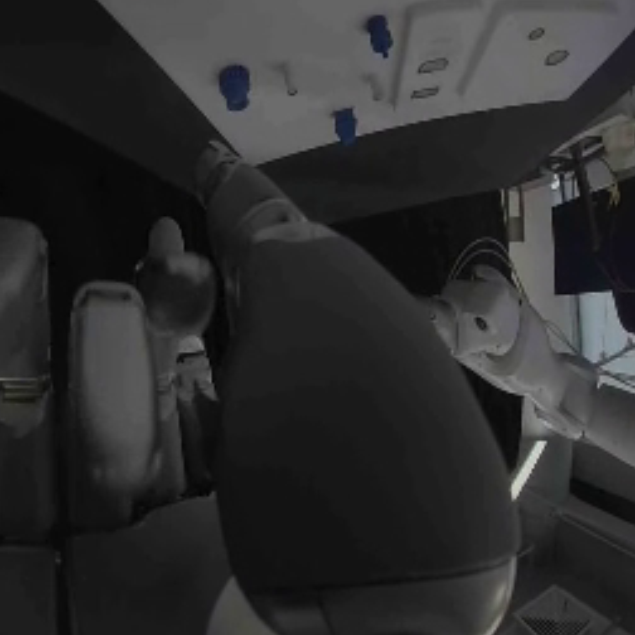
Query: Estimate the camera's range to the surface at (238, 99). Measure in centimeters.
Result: Around 21 centimeters.
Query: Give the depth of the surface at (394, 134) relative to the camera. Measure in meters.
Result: Around 0.37 meters.
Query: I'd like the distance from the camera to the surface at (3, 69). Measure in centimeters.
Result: Around 12 centimeters.
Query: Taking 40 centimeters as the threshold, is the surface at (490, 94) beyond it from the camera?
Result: No.
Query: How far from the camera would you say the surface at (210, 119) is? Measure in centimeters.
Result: Around 26 centimeters.
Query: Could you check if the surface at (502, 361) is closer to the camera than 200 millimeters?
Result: No.
